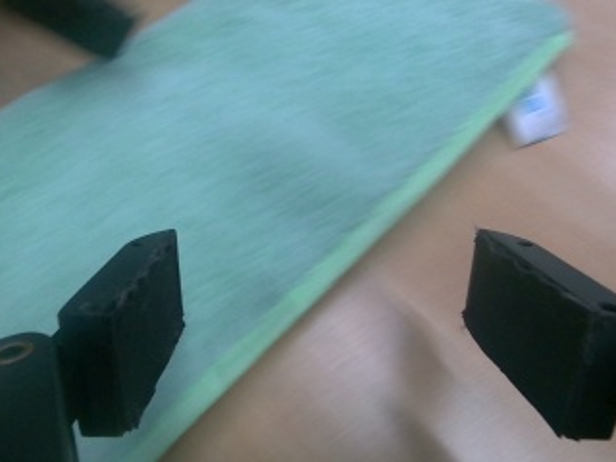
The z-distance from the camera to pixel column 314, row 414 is 5.5 inches.
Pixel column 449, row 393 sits 5.6 inches from the camera.
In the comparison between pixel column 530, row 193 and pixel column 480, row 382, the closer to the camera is pixel column 480, row 382.
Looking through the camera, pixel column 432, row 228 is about 6.7 inches away.
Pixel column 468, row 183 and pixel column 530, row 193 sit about 1.0 inches from each other.
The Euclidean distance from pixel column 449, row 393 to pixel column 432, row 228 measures 2.5 inches.
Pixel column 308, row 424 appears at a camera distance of 5.4 inches.
